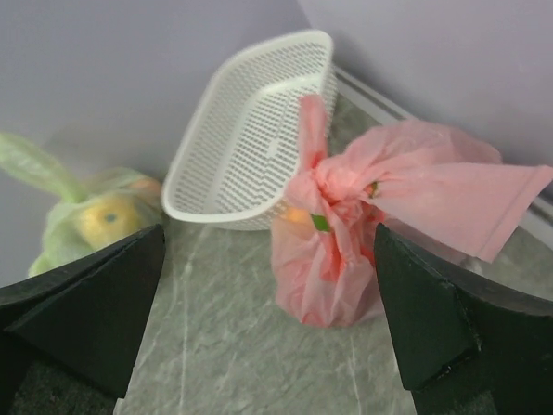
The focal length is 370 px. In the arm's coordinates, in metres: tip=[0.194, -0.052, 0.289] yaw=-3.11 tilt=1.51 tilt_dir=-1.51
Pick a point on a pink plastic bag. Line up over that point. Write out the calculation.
Pink plastic bag: at (438, 185)
Spot straight below the gripper: (421, 361)
Gap right in the image ~ 0.065 m
Gap up in the image ~ 0.075 m
Image right, in the arm's axes = (cos(yaw), sin(yaw)) = (cos(-3.11), sin(-3.11)) = (-1.000, -0.032)
Image up, in the arm's axes = (-sin(yaw), cos(yaw)) = (0.032, -1.000)
Move = gap right * image right + gap up * image up = 0.065 * (-1.000, -0.032) + 0.075 * (0.032, -1.000) = (-0.063, -0.077) m
New position = tip + move = (0.194, -0.052) + (-0.063, -0.077) = (0.131, -0.129) m
Distance to move = sqrt((-0.063)**2 + (-0.077)**2) = 0.099 m
Lined up before moving (within 0.02 m)? 0.099 >= 0.02, so no
